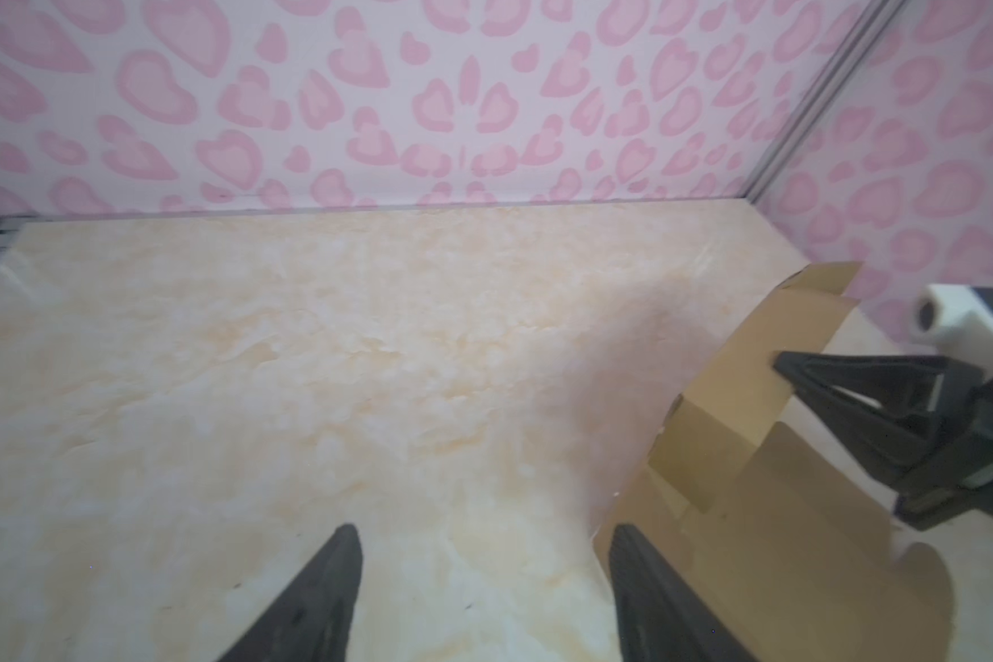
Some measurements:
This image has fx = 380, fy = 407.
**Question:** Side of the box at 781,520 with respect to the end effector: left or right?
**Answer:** right

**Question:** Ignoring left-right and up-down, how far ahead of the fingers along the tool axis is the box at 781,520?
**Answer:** 18.6 cm

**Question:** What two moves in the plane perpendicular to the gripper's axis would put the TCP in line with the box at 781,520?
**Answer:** right 28.9 cm / down 23.1 cm

